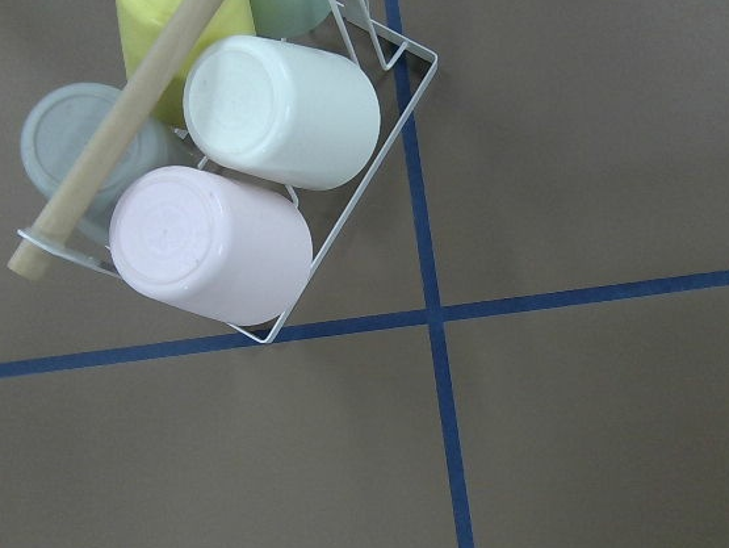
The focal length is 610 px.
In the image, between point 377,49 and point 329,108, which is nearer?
point 329,108

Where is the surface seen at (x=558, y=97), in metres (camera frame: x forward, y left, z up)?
(0.414, -0.132, 0.120)

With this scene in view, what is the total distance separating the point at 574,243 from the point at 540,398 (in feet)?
0.338

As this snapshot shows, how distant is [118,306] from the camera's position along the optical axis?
418 millimetres

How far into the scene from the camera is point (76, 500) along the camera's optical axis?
401 millimetres

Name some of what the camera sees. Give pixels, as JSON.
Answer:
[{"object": "wire cup rack", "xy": [251, 178]}]

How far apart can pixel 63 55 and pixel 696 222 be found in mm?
458

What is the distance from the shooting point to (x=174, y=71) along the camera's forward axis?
25.6 cm

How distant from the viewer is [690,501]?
37.2cm

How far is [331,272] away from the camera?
41.0cm

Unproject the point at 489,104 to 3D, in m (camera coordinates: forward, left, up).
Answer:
(0.418, -0.085, 0.116)

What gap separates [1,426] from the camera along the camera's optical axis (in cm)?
41.2

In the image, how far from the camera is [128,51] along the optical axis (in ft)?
0.945

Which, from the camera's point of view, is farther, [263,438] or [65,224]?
[263,438]

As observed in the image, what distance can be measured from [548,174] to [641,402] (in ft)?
0.519

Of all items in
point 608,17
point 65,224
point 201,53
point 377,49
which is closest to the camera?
point 65,224

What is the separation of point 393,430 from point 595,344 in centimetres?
14.0

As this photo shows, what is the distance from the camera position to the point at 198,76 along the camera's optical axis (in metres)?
0.268
